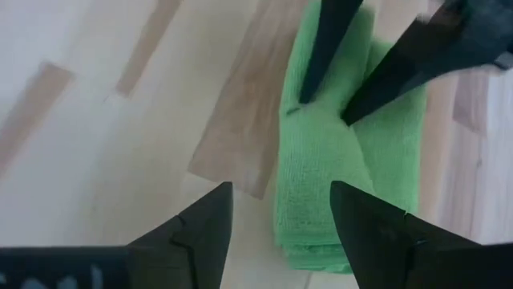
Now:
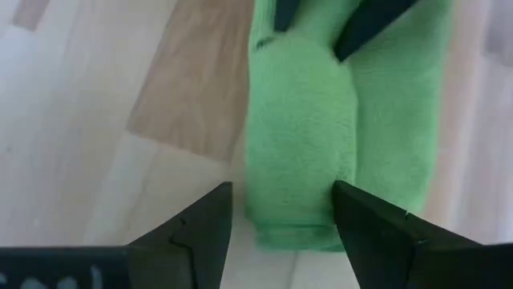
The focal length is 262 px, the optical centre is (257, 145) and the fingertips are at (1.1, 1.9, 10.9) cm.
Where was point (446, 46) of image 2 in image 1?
[422, 118]
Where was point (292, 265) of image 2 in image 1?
[306, 284]
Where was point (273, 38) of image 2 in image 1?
[299, 108]
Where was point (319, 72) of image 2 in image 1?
[332, 133]
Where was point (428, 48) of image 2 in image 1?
[409, 121]
